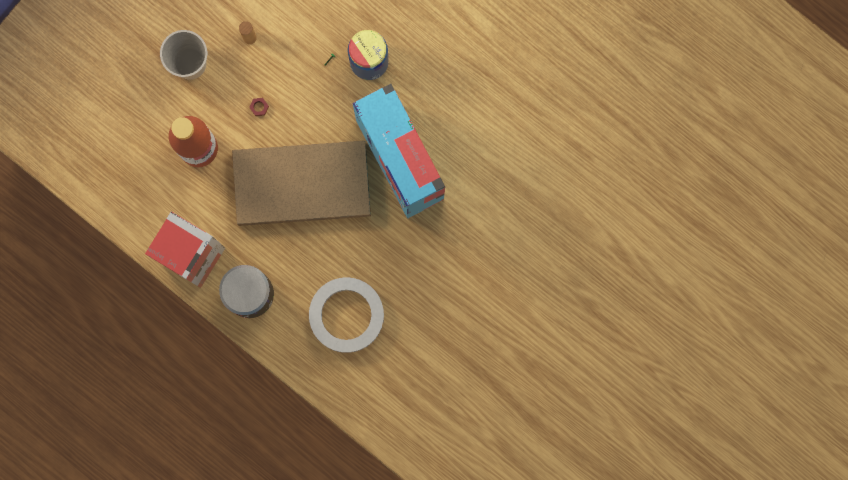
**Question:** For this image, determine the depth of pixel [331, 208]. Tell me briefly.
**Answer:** Roughly 3.28 m from the viewpoint.

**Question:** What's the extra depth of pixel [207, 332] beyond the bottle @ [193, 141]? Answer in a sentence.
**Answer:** Pixel [207, 332] sits 0.97 m further back.

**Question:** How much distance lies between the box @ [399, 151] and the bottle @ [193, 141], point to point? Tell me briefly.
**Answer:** About 0.30 m, straight-line.

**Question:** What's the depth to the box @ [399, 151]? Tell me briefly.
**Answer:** 3.13 m, roughly.

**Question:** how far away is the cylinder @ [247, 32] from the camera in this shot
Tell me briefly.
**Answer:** Approximately 3.25 m.

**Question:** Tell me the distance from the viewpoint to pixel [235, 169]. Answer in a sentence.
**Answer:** It's roughly 3.28 m from the lens.

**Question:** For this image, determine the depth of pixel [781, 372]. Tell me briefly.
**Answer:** 3.29 m or so.

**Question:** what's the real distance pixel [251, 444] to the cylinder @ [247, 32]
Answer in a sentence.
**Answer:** I'd say 1.10 m.

